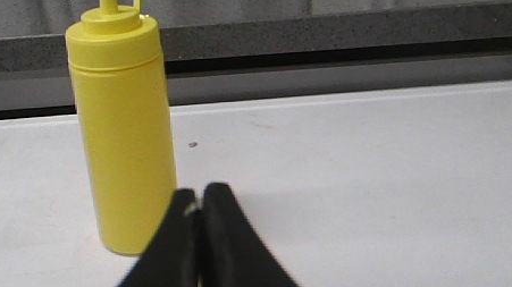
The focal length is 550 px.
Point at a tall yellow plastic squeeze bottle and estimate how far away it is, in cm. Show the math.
Location: (122, 145)
Edge pixels: (76, 105), (167, 89)
Apparent size = sqrt((167 - 76)**2 + (105 - 89)**2) = 92 px
True size ~ 5.9 cm
Depth = focal length * true size / apparent size = 550 * 5.9 / 92 = 35.3 cm
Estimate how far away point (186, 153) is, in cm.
51.1
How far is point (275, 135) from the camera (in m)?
0.53
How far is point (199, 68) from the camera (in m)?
0.61
